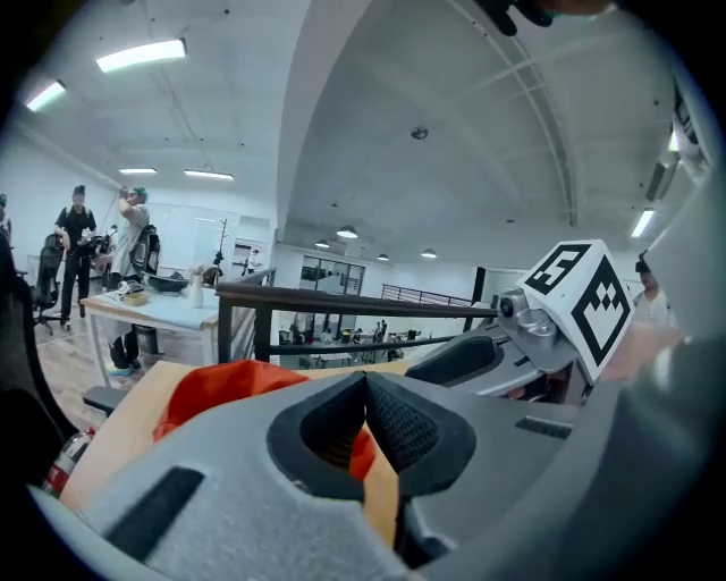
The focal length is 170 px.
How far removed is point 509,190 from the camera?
2.582 meters

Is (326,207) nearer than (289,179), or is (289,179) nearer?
(289,179)

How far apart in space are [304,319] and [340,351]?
23.301ft

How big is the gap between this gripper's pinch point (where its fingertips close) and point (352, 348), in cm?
71.9

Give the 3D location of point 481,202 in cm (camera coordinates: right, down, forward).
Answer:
(279.3, -198.1, 329.9)

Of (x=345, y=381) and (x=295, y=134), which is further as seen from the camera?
(x=295, y=134)

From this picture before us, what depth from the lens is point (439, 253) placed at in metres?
5.751

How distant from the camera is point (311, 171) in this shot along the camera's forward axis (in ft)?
10.932

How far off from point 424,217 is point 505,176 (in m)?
2.477

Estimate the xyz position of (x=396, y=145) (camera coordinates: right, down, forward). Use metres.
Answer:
(0.573, -2.362, 2.358)

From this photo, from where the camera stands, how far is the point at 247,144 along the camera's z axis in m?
2.594

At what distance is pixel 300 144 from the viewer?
116.7cm

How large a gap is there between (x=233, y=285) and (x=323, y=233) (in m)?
6.444

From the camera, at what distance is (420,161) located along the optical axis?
103.13 inches

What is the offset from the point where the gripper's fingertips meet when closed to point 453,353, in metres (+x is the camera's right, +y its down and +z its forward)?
(0.084, 0.014, 0.045)

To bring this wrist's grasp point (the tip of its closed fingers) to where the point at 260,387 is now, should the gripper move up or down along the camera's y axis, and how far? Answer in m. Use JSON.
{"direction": "down", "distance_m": 0.064}

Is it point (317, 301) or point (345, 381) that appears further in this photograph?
point (317, 301)

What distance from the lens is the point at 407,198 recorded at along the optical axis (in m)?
3.874

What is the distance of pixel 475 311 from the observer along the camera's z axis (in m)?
1.258

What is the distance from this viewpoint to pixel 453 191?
3.233 m

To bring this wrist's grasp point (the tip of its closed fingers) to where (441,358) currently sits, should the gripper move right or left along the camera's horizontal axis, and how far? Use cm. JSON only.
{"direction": "right", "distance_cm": 7.3}

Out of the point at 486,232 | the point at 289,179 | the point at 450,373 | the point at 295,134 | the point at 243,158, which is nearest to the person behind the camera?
the point at 450,373

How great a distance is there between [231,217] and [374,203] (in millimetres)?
3886

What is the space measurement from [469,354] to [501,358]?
4.7 cm

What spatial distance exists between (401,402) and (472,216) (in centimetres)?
524.7

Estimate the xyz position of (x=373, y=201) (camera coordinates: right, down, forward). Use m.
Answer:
(0.312, -2.297, 4.304)

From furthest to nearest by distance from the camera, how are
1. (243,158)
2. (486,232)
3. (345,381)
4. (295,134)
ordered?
(486,232)
(243,158)
(295,134)
(345,381)
